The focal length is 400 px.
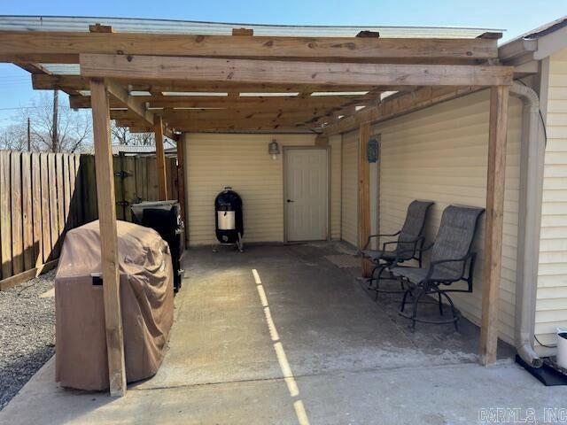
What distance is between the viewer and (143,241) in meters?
3.18

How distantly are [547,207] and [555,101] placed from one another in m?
0.77

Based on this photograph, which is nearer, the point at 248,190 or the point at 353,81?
the point at 353,81

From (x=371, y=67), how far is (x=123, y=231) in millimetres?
2250

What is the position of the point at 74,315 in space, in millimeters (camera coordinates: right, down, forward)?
(-1341, 663, 2580)

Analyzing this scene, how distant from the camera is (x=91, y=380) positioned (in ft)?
8.54

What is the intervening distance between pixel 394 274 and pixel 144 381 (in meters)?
2.67

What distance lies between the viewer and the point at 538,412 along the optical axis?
237cm

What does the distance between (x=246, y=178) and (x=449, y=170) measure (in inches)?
173

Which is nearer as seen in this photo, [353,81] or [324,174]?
[353,81]

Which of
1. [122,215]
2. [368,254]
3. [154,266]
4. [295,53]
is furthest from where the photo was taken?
[122,215]

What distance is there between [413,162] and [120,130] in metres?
22.0

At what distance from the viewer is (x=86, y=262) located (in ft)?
8.99

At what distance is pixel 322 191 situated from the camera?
8164 mm

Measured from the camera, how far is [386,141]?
5.86 metres

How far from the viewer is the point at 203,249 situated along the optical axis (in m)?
7.61

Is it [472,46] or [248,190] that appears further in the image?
[248,190]

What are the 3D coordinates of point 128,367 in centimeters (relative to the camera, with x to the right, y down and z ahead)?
(-104, 104, 269)

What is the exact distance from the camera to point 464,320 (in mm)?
3871

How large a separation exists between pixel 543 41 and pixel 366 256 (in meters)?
2.94

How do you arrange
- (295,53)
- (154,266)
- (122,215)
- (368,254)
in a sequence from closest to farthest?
(295,53) → (154,266) → (368,254) → (122,215)

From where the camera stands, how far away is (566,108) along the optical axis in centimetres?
291

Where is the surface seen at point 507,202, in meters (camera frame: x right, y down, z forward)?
(1.78, -0.08, 3.19)
